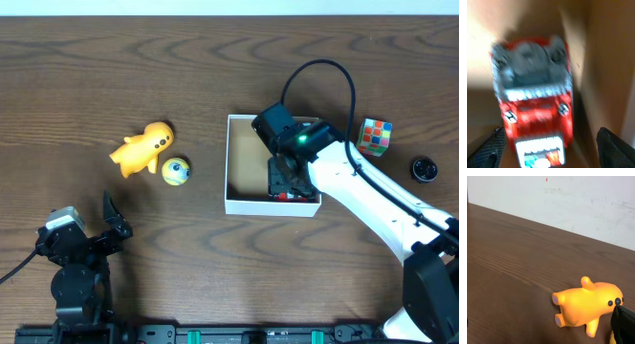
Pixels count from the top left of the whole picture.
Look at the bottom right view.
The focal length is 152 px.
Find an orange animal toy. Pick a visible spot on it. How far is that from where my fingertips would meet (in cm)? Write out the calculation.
Where the fingertips would meet: pixel (535, 313), depth ≈ 9.5 cm
Orange animal toy: pixel (587, 306), depth ≈ 24.4 cm
Ahead = object depth - fingertip depth = 24.4 - 9.5 = 14.9 cm
Right of the fingertips ≈ 8.2 cm
Down from the fingertips ≈ 4.2 cm
Total distance = sqrt(ahead^2 + right^2 + down^2) = sqrt(14.9^2 + 8.2^2 + 4.2^2) = 17.5 cm
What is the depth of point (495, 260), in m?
0.394
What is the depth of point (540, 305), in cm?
30.3
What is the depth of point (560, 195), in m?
0.556
